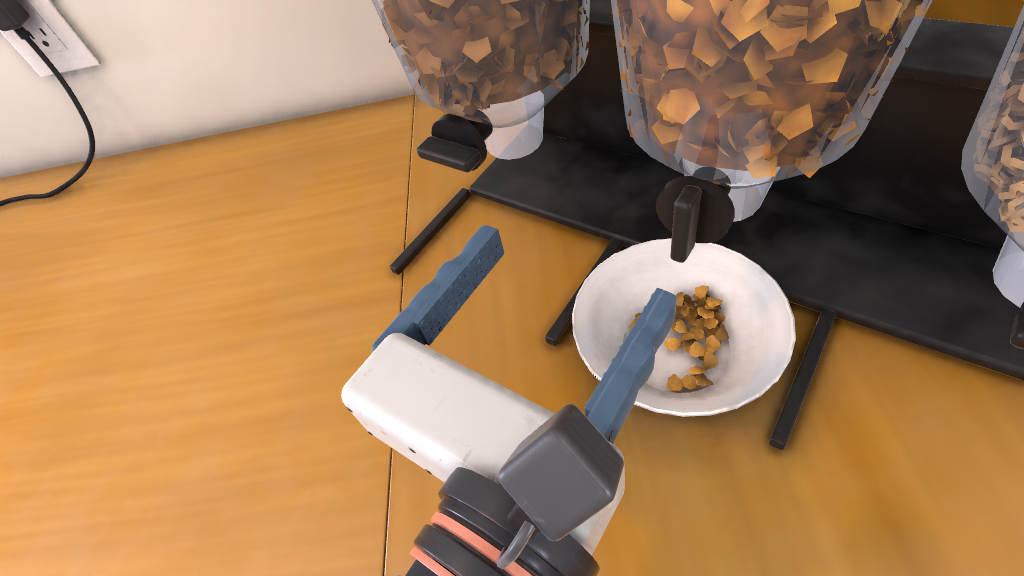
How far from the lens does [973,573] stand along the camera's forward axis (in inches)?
12.10

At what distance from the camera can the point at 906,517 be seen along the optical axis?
33.0 centimetres

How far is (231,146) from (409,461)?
532 millimetres

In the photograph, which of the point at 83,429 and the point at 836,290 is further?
the point at 83,429

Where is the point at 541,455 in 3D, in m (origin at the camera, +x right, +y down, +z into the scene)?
(0.008, 0.043, 0.141)

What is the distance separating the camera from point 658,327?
260 millimetres

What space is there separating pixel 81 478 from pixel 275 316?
194mm

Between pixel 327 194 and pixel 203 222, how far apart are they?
0.148 m

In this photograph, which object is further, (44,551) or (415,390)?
(44,551)

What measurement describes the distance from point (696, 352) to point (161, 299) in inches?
20.46

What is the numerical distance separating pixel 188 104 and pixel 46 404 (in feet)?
1.324

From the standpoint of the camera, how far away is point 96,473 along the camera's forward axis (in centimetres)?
44.6

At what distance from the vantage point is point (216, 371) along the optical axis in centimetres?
49.1

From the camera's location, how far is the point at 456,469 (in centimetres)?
22.1

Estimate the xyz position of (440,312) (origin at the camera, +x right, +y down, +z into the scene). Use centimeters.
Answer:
(-3.9, 1.3, 29.6)

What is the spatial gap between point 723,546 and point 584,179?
34.4 cm

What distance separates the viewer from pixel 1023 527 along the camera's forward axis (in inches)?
12.47

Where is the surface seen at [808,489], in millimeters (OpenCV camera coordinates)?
(188, 128, 348)

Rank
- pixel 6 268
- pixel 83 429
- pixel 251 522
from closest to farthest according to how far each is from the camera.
1. pixel 251 522
2. pixel 83 429
3. pixel 6 268

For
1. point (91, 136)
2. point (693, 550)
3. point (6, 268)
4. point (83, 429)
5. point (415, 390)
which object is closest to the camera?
point (415, 390)

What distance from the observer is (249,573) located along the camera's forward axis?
0.376m

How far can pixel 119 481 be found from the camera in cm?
43.8

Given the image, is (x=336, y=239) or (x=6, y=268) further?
(x=6, y=268)
